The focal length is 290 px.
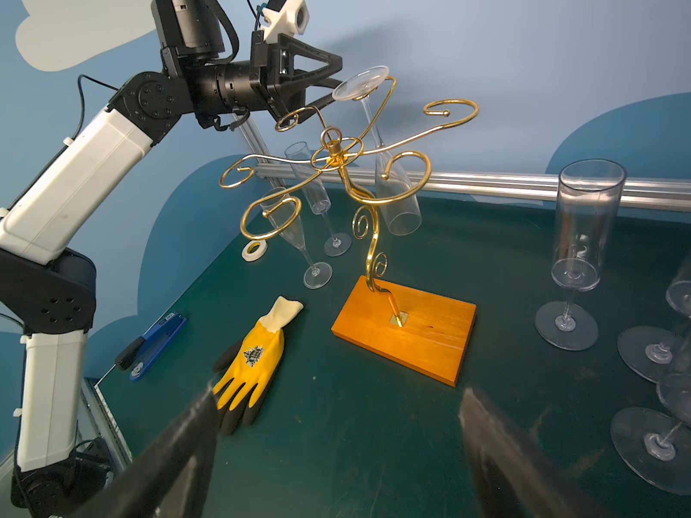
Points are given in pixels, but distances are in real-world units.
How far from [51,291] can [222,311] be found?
36.7cm

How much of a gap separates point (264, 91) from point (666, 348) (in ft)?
1.87

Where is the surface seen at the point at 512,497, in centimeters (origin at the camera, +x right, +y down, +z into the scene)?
(4.4, 5.9, 8.4)

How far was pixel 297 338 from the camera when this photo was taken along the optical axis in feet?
1.86

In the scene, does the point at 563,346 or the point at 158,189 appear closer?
the point at 563,346

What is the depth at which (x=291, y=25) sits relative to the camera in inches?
14.03

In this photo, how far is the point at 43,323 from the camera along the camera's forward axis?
0.35 metres

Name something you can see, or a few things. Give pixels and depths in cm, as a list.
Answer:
- tape roll [253,250]: 81.2 cm

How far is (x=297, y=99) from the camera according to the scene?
1.203ft

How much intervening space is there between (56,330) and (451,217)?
0.68 metres

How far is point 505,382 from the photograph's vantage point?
40.9cm

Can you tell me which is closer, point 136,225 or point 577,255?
point 577,255

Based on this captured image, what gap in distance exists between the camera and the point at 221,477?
449 millimetres

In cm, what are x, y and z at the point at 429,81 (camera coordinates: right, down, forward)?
(15.4, -30.6, 52.7)

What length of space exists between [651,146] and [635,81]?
0.322 ft

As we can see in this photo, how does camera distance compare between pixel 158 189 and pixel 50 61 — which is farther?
pixel 158 189

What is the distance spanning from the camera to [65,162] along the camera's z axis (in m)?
0.31

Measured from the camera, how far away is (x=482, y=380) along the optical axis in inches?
16.54
